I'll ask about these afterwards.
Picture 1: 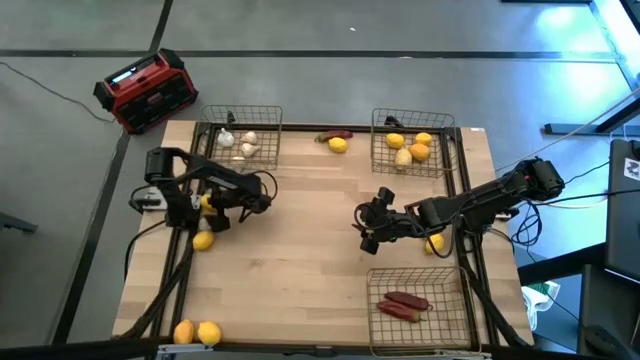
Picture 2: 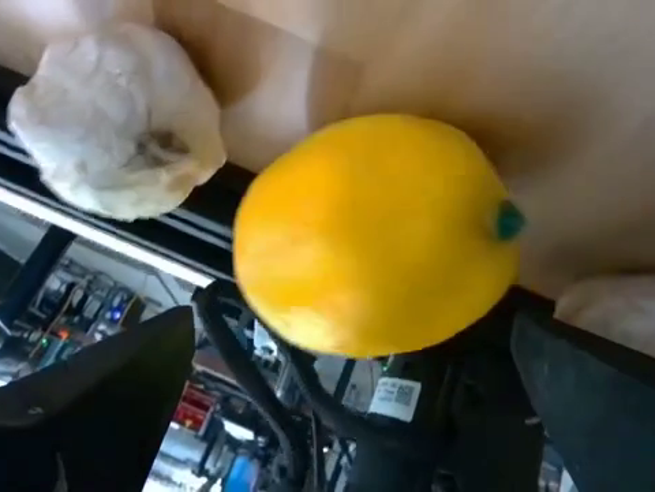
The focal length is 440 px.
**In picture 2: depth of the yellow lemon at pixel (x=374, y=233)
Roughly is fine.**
Roughly 8 centimeters

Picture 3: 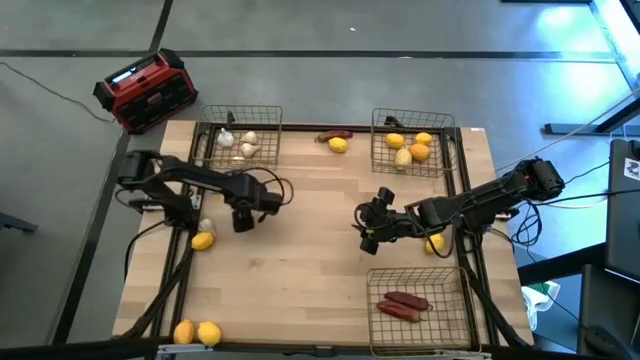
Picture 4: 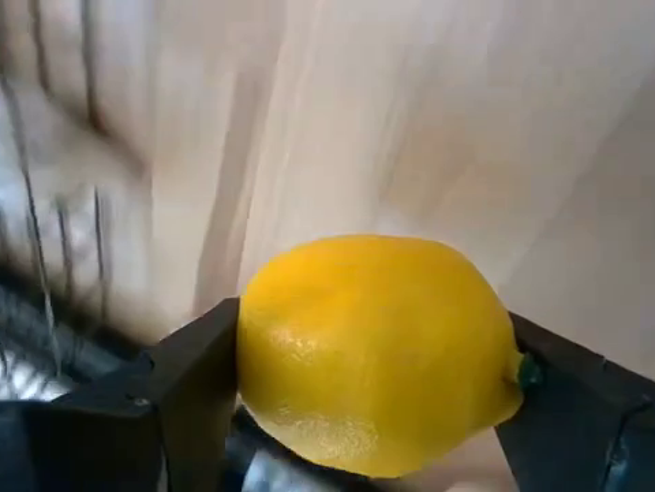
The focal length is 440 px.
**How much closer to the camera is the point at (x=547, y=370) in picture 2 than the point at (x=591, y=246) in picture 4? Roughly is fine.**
3 centimeters

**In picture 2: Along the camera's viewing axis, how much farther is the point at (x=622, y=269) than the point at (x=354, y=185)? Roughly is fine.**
Roughly 3 centimeters

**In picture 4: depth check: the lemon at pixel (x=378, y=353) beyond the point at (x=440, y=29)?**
Nope

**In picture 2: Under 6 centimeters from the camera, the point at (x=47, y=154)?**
Nope

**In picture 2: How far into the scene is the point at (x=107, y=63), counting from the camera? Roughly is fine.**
Roughly 8 centimeters

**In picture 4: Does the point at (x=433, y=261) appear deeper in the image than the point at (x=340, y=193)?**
Nope

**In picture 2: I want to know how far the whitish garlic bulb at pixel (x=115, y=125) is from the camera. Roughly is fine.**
Roughly 8 centimeters

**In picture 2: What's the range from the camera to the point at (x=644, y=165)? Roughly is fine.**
Roughly 8 centimeters

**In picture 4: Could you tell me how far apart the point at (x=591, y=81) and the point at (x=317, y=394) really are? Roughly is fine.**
Roughly 10 centimeters

